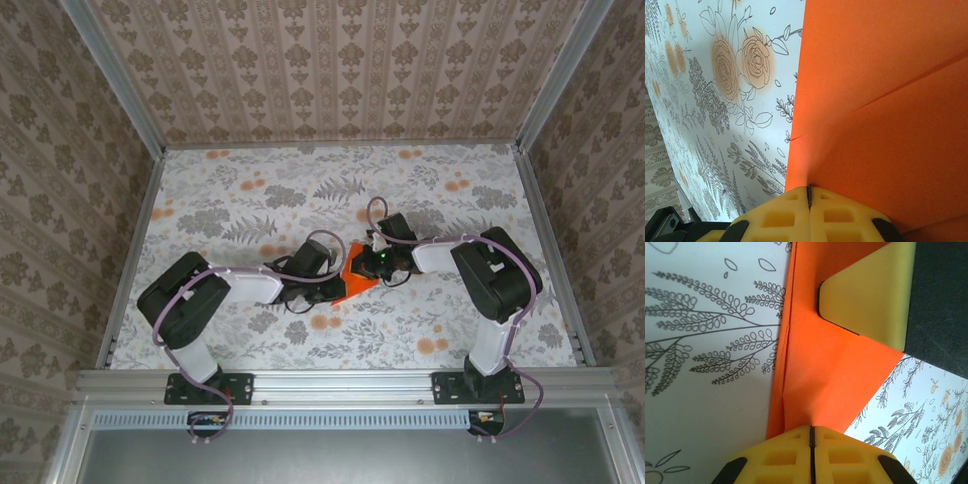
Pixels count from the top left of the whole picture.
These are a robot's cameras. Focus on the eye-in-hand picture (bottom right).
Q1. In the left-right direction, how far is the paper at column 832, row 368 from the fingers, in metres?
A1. 0.010 metres to the right

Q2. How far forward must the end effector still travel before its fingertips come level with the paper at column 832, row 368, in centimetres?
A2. 1.9 centimetres

